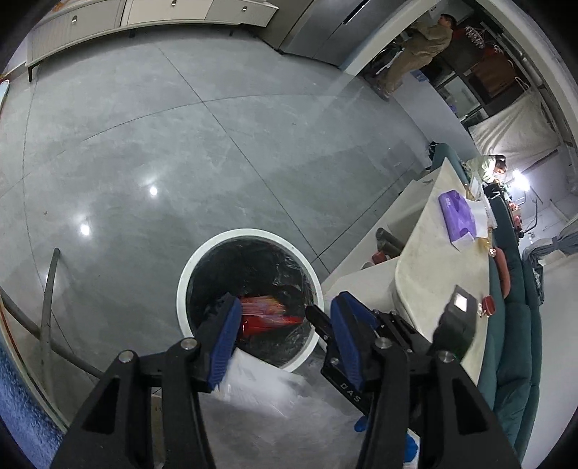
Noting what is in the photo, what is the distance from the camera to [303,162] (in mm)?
888

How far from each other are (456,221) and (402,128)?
7.216 feet

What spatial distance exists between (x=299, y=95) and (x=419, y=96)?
2.686 metres

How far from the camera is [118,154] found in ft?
1.679

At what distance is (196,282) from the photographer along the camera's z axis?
32.7 cm

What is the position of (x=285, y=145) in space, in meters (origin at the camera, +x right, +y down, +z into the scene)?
(0.000, -0.415, 0.874)

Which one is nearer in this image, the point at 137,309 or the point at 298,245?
the point at 137,309

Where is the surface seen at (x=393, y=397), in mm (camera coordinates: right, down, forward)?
(32, 46, 49)

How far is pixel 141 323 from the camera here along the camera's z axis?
1.394 feet

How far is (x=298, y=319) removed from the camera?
389 millimetres

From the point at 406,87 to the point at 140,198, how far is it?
370.8cm

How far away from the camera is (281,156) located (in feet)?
2.746

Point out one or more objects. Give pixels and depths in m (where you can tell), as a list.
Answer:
- white carton [260, 382]
- purple tissue pack [457, 220]: 0.447 m
- pale stone-like tabletop [444, 260]: 0.400 m

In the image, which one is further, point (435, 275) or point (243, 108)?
point (243, 108)

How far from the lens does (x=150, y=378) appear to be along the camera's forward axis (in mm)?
61

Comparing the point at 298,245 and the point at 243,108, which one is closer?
the point at 298,245

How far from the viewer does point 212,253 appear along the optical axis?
331 mm

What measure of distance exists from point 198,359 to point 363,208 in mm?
1027
